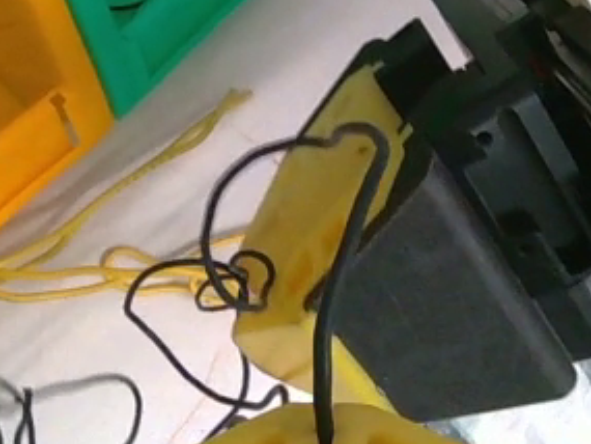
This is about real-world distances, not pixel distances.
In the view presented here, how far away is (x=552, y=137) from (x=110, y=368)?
20.1cm

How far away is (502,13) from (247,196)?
0.580 feet

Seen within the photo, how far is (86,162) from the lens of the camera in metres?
0.300

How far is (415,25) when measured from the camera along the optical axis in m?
0.195

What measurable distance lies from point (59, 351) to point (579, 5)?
0.695 feet

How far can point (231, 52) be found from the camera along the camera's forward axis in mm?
330

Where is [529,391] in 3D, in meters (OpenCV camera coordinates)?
(0.046, 0.033, 0.161)

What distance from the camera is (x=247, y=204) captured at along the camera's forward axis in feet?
1.065

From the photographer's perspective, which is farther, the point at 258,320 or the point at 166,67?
the point at 166,67

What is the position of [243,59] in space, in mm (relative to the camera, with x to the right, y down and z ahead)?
(-21, -67, 332)

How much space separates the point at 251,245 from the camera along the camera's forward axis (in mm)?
196

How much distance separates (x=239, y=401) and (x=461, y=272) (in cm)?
18.1

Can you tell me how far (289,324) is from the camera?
6.36 inches

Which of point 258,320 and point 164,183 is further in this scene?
point 164,183

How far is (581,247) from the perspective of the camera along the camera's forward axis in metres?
0.153

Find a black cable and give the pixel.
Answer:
(320,345)

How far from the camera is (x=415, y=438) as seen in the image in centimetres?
8.3

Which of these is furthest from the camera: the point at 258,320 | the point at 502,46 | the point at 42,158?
the point at 42,158
